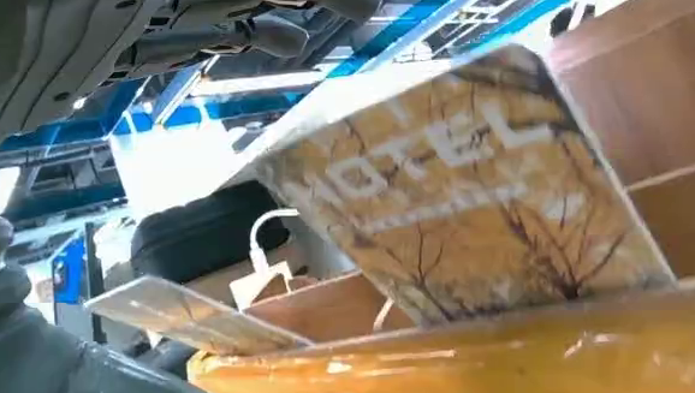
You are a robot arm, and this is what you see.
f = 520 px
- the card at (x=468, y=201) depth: 8.3 centimeters
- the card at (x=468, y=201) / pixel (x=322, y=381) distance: 7.8 centimeters
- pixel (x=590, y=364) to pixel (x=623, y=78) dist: 14.0 centimeters
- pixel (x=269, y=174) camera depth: 9.6 centimeters
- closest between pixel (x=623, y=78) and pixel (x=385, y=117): pixel (x=385, y=117)
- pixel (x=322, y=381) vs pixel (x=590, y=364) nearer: pixel (x=590, y=364)
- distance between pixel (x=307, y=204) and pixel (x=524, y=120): 4.5 centimeters
